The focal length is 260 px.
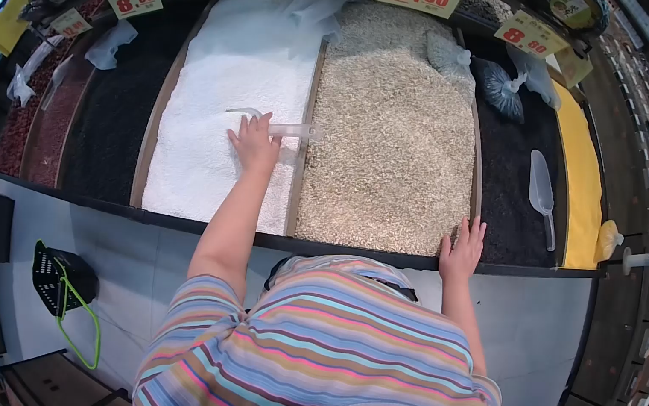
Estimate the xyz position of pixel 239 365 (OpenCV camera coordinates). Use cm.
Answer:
(-6.5, 12.6, 16.9)

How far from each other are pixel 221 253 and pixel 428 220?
0.429 metres

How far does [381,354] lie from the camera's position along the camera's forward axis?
0.677ft

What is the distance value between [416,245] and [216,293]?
16.66 inches

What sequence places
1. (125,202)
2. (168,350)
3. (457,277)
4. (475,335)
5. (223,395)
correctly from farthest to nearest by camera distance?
(125,202), (457,277), (475,335), (168,350), (223,395)

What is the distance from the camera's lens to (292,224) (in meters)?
0.530

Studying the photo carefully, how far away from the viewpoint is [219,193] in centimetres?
53.9

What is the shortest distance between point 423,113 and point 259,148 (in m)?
0.382

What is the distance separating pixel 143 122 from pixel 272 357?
0.666 metres

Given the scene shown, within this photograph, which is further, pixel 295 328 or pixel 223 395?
pixel 295 328

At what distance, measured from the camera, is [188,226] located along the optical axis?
0.535 meters

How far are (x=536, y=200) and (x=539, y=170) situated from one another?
80 millimetres

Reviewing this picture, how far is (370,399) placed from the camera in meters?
0.153

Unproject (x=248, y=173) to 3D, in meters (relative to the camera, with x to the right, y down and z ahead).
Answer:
(-0.138, -0.054, 0.461)

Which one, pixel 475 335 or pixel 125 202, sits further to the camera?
pixel 125 202

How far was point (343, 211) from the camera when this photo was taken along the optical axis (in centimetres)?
56.3

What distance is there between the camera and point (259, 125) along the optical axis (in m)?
0.497

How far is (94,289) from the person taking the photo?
116.5 cm

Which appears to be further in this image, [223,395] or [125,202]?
[125,202]

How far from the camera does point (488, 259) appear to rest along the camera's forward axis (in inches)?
21.37

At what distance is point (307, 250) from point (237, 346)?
1.179 feet

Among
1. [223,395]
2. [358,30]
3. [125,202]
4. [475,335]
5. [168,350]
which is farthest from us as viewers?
[358,30]

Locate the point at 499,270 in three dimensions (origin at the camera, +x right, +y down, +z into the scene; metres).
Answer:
(0.420, 0.158, 0.514)
